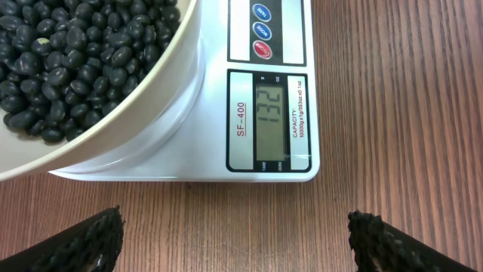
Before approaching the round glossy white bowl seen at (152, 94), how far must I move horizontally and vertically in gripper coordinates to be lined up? 29 mm to the left; 49 mm up
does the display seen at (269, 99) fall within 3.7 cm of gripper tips no
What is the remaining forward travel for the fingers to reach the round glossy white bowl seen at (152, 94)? 8 mm
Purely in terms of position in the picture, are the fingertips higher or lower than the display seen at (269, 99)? lower
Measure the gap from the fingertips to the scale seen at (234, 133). 71 mm
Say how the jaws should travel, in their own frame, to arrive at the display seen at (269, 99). 19 mm to the right; 23 mm up; 87 mm forward
